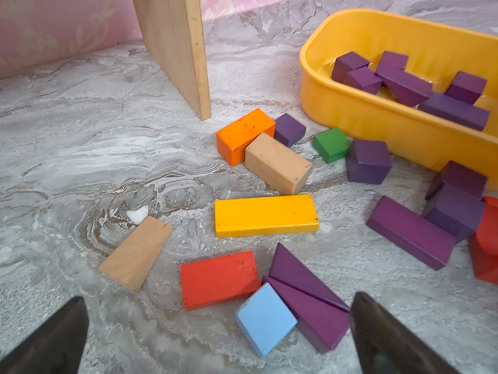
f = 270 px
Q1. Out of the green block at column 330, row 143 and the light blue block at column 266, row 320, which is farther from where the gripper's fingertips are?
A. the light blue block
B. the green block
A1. B

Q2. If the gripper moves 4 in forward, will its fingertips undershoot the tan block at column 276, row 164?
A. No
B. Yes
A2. B

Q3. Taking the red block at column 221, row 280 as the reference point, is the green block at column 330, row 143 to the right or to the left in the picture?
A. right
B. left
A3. A

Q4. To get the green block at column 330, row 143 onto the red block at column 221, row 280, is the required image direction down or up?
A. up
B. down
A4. B

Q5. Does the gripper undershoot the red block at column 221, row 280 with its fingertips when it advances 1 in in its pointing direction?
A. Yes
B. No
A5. A

